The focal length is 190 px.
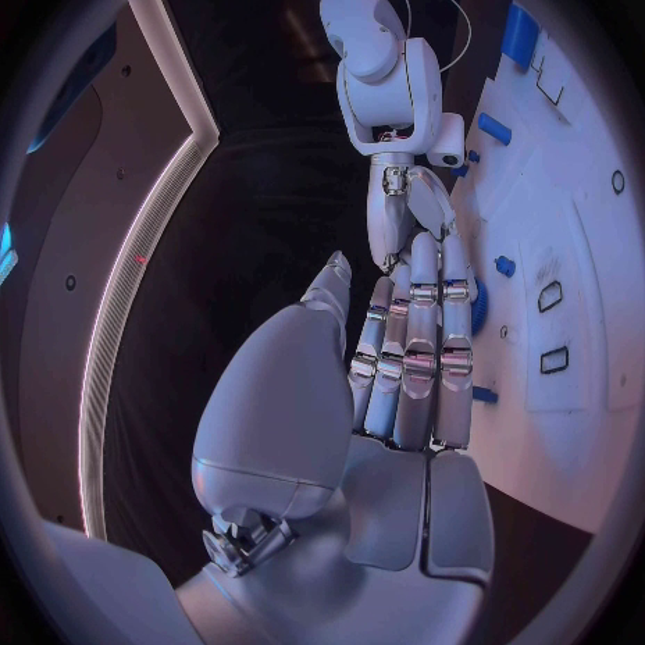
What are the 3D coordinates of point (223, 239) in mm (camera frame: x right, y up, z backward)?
(-466, 310, -787)

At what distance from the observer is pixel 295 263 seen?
0.721 m

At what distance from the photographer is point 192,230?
2.717 ft

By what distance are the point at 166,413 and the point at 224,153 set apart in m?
1.214

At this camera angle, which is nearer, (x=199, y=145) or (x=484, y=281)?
(x=484, y=281)

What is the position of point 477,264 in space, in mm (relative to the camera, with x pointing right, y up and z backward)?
(206, 62, -197)

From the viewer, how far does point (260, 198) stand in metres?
0.801

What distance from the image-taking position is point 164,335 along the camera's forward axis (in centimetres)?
74.3

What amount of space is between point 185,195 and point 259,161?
0.513m

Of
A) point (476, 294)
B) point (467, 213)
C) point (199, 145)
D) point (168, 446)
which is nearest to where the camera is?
point (476, 294)

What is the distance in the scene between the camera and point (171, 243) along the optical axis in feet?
2.746

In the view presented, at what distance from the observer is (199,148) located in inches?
34.51

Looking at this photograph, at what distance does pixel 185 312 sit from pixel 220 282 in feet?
0.712

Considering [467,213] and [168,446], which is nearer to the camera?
[467,213]

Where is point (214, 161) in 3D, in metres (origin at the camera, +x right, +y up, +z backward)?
(-0.675, 0.802, -0.909)

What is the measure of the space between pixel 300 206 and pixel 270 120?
63.6cm

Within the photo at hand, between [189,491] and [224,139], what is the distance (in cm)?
162.4

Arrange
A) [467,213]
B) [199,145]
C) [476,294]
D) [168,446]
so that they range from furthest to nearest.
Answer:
[199,145], [168,446], [467,213], [476,294]

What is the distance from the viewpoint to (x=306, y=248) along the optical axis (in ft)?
2.388

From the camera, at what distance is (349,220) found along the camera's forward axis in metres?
0.729

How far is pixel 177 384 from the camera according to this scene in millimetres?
693

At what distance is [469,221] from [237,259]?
2.646ft

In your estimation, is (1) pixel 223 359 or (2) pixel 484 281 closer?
(2) pixel 484 281
